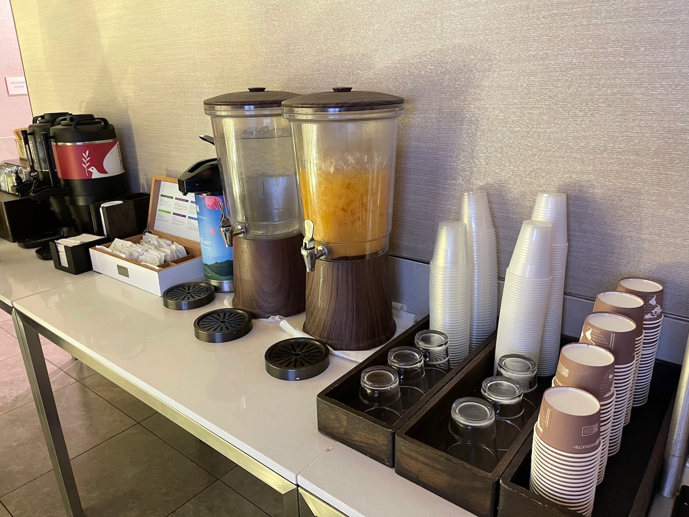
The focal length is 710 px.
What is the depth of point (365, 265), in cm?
148.1
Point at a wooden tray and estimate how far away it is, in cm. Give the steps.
Pixel: (362, 423)
Endpoints: (330, 436), (493, 336)
Apparent size = √((493 - 330)² + (436 - 336)²) = 191 px
Physical size ≈ 33.3 cm
Depth = focal length × physical size / apparent size = 710 × 33.3 / 191 = 123.8 cm
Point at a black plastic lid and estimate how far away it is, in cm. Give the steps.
Pixel: (343, 101)
Endpoints: (282, 103), (403, 100)
Apparent size = √((403 - 282)² + (103 - 100)²) = 121 px
Physical size ≈ 23.1 cm
Depth = focal length × physical size / apparent size = 710 × 23.1 / 121 = 135.5 cm
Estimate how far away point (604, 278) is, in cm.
139.8
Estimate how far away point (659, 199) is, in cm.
129.8
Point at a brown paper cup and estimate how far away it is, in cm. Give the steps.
Pixel: (569, 420)
Endpoints: (550, 388), (589, 452)
Apparent size = √((589 - 550)² + (452 - 388)²) = 75 px
Physical size ≈ 10.9 cm
Depth = focal length × physical size / apparent size = 710 × 10.9 / 75 = 103.2 cm
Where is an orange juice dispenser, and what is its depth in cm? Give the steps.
Pixel: (347, 212)
Endpoints: (342, 88), (351, 348)
Apparent size = √((351 - 342)² + (348 - 88)²) = 260 px
Physical size ≈ 53.6 cm
Depth = focal length × physical size / apparent size = 710 × 53.6 / 260 = 146.4 cm
